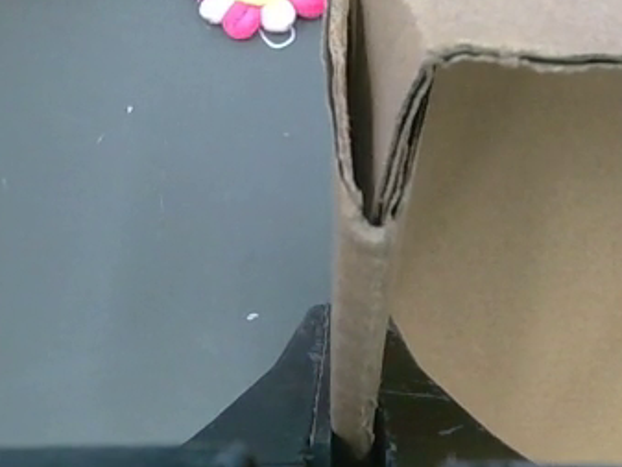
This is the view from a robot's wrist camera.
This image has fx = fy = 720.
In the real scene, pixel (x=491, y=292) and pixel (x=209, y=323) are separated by 137 mm, point to point.
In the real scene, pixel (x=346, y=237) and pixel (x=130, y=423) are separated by 202 mm, point to point.
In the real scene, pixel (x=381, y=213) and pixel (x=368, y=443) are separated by 32 mm, point to point.
